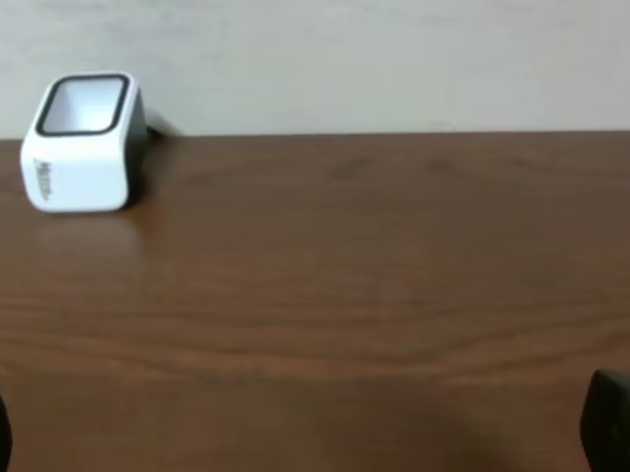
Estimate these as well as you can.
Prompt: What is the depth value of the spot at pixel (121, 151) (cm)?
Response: 45.5 centimetres

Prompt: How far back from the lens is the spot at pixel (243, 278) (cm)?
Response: 39.7 centimetres

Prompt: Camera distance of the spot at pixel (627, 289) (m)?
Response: 0.378 metres

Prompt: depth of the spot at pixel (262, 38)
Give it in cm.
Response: 55.0 centimetres

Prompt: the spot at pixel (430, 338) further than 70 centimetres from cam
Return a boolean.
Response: false

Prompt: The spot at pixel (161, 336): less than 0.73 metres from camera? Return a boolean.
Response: true

